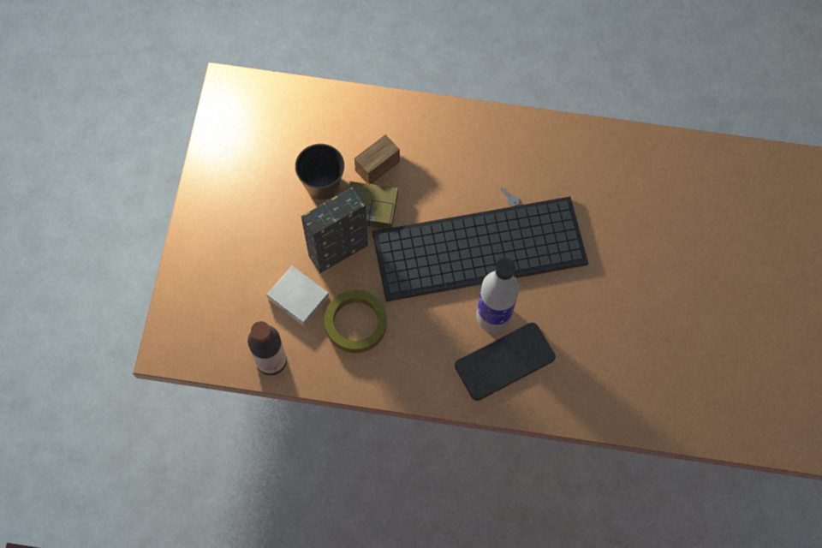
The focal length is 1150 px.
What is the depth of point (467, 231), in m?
2.001
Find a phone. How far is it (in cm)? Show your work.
Pixel: (504, 361)
Edge pixels: (463, 382), (546, 339)
Apparent size = √((546 − 463)² + (382 − 339)²) = 93 px
Real size ≈ 16.0 cm
Distance = focal length × real size / apparent size = 1150 × 16.0 / 93 = 197.8 cm
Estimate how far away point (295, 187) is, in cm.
204.6
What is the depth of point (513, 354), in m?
1.932
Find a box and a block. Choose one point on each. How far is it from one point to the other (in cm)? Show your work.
Box: pixel (298, 295), depth ≈ 194.7 cm
Block: pixel (377, 159), depth ≈ 201.0 cm
Offset in the image plane ≈ 27.2 cm
Depth offset = 201.0 − 194.7 = 6.3 cm
Distance = √(offset in the image plane² + depth offset²) = √(27.2² + 6.3²) = 27.9 cm
